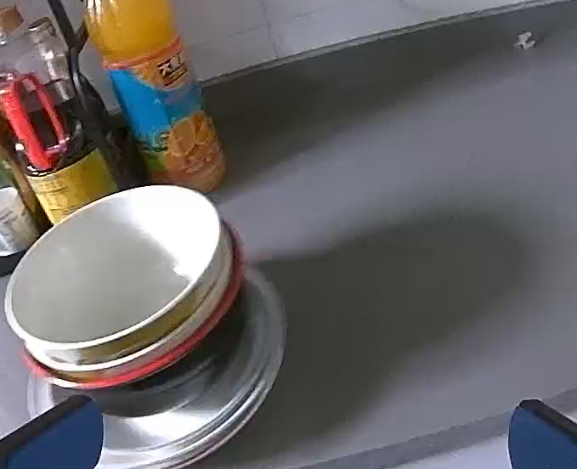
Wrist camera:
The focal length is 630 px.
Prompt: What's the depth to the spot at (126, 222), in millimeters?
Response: About 459 millimeters.

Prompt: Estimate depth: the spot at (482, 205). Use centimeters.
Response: It's roughly 52.1 centimeters from the lens.

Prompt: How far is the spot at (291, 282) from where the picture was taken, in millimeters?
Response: About 511 millimeters from the camera.

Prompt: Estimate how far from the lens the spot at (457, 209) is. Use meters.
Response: The camera is 0.524 meters from the spot at (457, 209).

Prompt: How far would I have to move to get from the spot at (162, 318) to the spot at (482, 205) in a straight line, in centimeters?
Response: 30.1 centimeters or so.

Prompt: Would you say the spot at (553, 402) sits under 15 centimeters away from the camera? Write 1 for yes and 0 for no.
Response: 0

